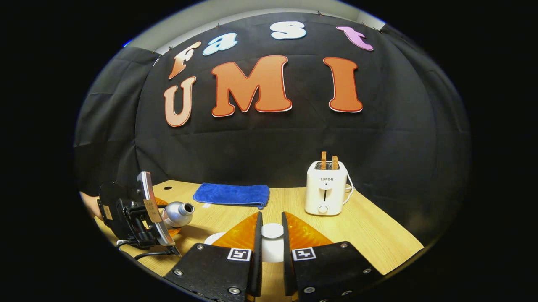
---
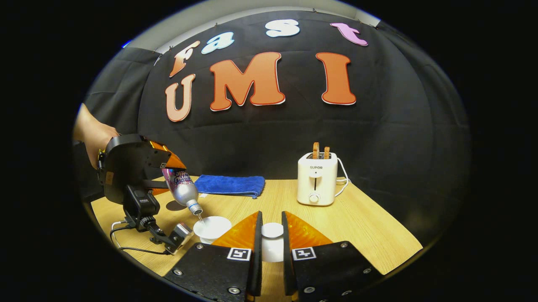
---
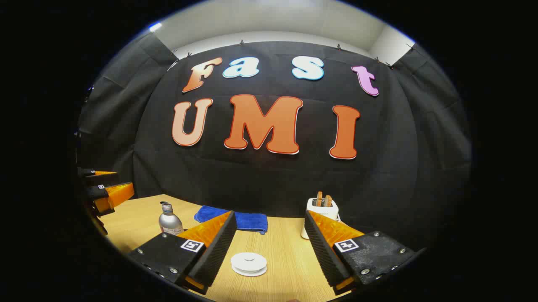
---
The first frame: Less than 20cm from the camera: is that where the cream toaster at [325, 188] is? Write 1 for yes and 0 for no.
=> 0
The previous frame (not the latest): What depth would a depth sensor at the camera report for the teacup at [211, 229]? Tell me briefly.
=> 20.8cm or so.
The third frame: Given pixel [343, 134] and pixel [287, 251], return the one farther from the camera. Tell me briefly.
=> My answer is pixel [343, 134].
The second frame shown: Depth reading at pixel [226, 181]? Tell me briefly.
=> Close to 59.5cm.
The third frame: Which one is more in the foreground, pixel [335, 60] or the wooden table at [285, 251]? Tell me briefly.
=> Closer: the wooden table at [285, 251]
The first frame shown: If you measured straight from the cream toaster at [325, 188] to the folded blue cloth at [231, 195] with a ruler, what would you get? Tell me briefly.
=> ~38.0cm
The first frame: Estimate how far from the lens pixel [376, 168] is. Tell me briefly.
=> 48.7cm or so.
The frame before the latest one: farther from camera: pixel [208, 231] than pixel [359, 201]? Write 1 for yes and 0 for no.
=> 0
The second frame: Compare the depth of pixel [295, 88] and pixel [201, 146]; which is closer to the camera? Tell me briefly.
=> It's pixel [295, 88].
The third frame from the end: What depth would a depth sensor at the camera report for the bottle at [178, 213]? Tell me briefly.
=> It's roughly 19.9cm from the lens.
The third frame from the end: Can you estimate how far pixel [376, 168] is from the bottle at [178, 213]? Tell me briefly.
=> Best guess: 74.3cm.
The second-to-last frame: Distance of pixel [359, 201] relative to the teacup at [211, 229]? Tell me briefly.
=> Best guess: 43.0cm.
